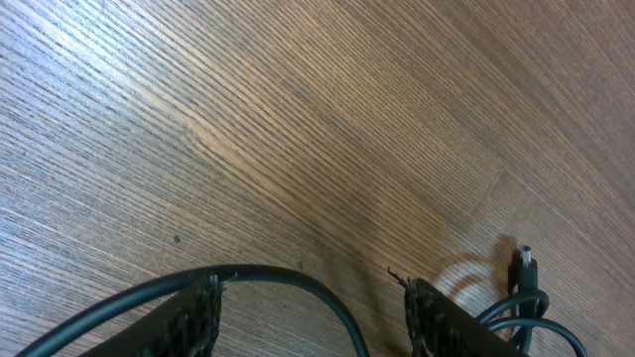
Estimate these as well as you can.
Prompt: how far the surface at (265, 162) from the surface at (350, 187)
Measure in inches. Number only.
Response: 1.9

Prompt: closest to cam between the surface at (490, 273) and the surface at (70, 147)?
Response: surface at (70, 147)

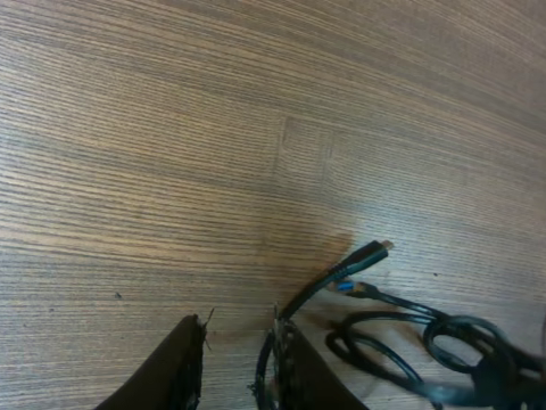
Prompt: how far the surface at (265, 344) from the surface at (87, 212)
Measure in inches. Number only.
Response: 5.2

Prompt: closest to cam between the surface at (13, 194) and the surface at (400, 234)?
Response: surface at (13, 194)

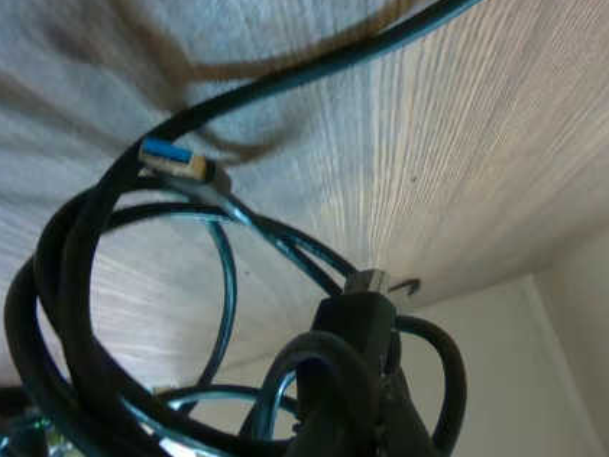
Prompt: how far the surface at (207, 54) from the surface at (213, 19)
Measure in inches. Number only.
Response: 0.4

Prompt: closest to cam between the surface at (485, 213) and the surface at (398, 220)?
Response: surface at (398, 220)

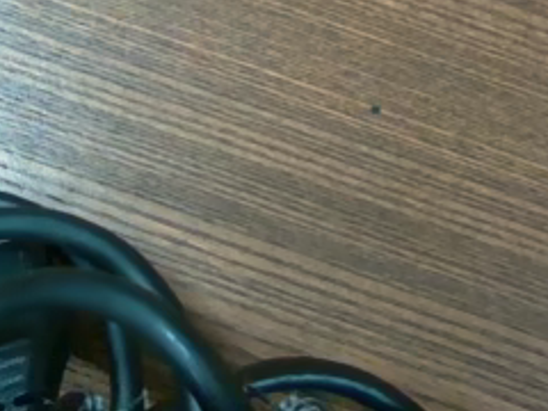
Prompt: how far the surface at (58, 149) from the surface at (540, 74)
Measure in inches. Number only.
Response: 4.0

Prompt: closest to cam between the surface at (5, 350) and the surface at (58, 149)?
Response: surface at (5, 350)

